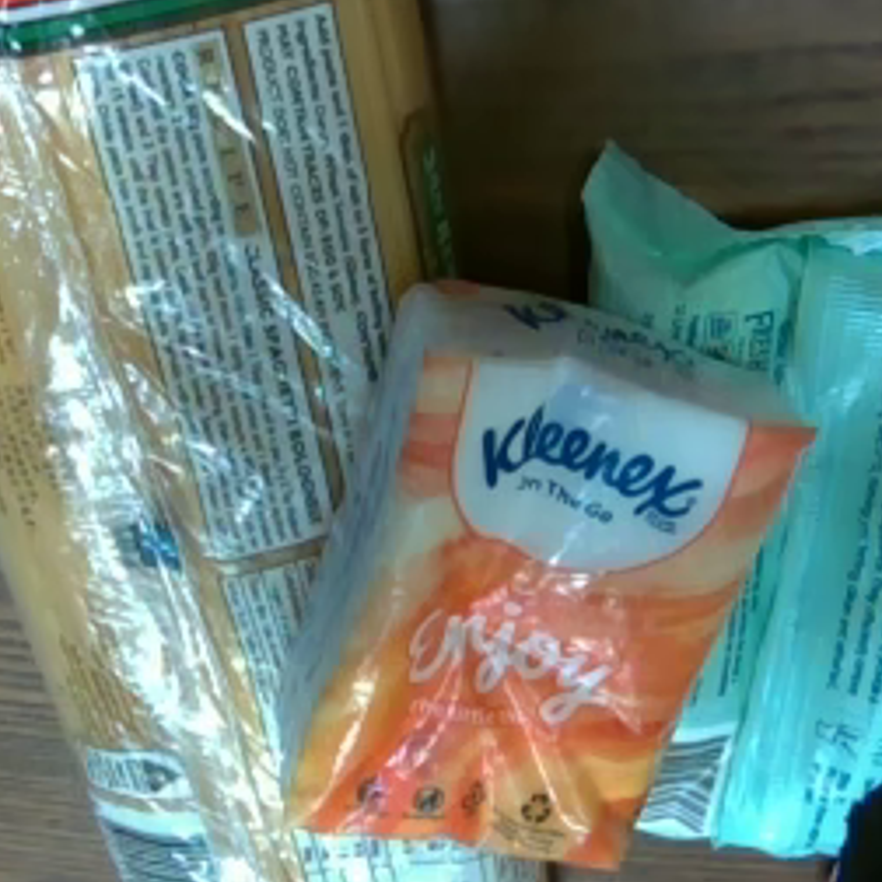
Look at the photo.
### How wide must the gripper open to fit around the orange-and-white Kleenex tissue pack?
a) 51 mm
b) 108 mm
a

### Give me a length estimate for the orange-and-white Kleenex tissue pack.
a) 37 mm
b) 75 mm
b

